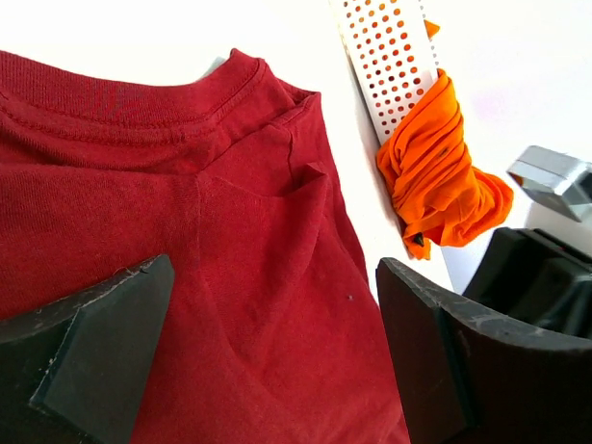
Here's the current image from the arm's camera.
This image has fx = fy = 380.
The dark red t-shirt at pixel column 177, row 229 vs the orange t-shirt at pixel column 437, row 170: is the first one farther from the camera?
No

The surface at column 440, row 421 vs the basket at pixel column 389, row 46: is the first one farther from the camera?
No

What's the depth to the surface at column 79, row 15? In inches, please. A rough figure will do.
6

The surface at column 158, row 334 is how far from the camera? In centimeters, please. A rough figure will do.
14

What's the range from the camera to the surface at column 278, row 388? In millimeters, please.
189

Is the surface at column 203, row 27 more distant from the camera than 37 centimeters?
No

